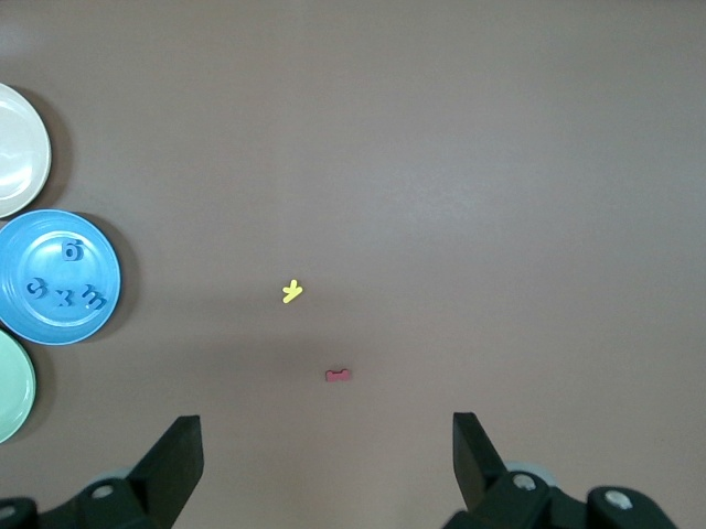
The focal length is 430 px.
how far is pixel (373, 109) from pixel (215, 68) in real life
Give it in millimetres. ~236 mm
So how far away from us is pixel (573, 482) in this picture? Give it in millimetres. ~655 mm
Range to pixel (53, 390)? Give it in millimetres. ~652 mm
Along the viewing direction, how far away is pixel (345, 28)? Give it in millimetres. ~608 mm
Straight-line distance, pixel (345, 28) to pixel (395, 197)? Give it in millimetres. ~253 mm
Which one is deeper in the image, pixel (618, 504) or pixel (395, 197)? Pixel (395, 197)
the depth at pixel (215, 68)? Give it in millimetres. ~614 mm
